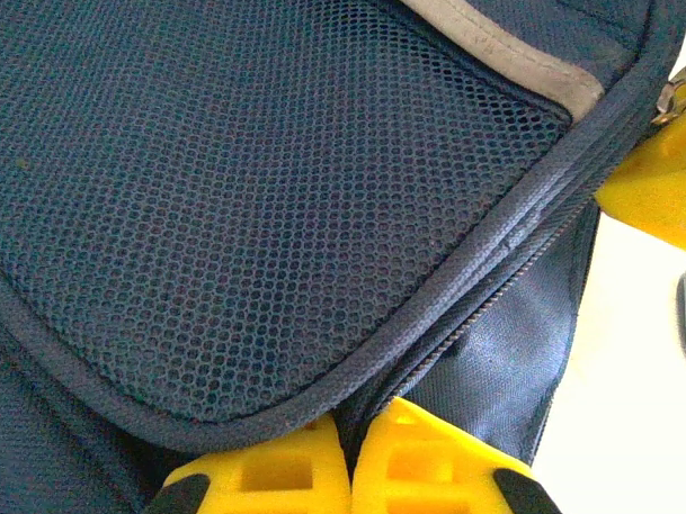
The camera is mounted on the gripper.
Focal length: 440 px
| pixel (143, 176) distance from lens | 85 millimetres |
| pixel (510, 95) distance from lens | 88 millimetres |
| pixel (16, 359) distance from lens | 78 millimetres |
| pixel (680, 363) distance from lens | 249 millimetres |
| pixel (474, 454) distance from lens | 67 millimetres |
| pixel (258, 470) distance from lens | 69 millimetres |
